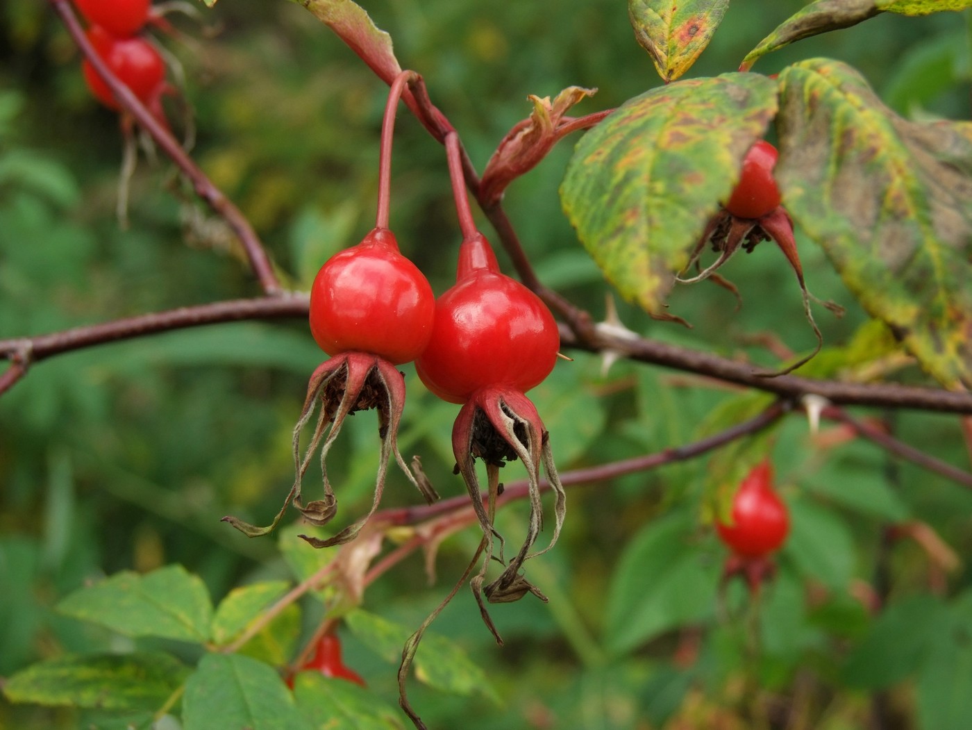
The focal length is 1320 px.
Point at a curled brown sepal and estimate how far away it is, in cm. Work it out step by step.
Location: (497, 445)
Endpoints: (498, 387), (500, 642)
Size in the image = sqrt((500 - 498)^2 + (642 - 387)^2) = 255 px
True size: about 2.6 cm
Distance from the camera = focal length * true size / size in the image = 1320 * 2.6 / 255 = 13.5 cm
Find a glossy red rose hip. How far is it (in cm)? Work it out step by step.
Location: (487, 331)
Endpoints: (464, 401), (487, 244)
Size in the image = sqrt((487 - 464)^2 + (401 - 244)^2) = 159 px
True size: about 1.6 cm
Distance from the camera = focal length * true size / size in the image = 1320 * 1.6 / 159 = 13.3 cm
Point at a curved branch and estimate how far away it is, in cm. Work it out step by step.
Location: (595, 471)
Endpoints: (373, 517), (790, 409)
Size in the image = sqrt((790 - 373)^2 + (517 - 409)^2) = 431 px
True size: about 5.8 cm
Distance from the camera = focal length * true size / size in the image = 1320 * 5.8 / 431 = 17.8 cm
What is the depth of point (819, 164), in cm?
11.5
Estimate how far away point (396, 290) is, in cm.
12.8
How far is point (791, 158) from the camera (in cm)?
11.7
